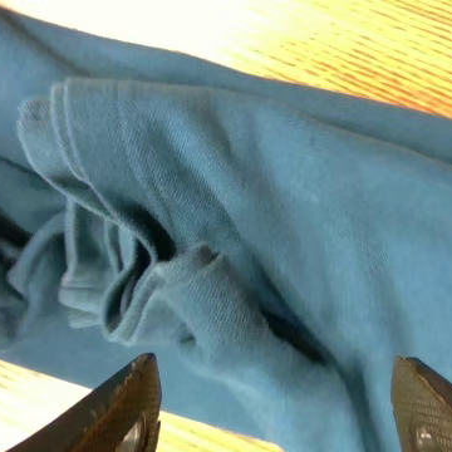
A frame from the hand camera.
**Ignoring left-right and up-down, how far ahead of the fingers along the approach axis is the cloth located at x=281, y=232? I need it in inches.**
3.0 in

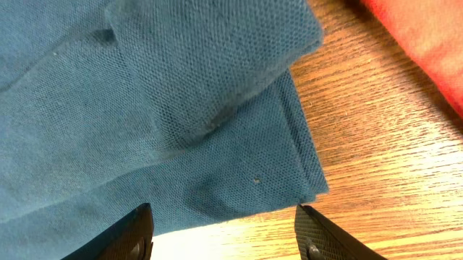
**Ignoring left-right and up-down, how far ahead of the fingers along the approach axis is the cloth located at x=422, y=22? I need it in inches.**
0.3 in

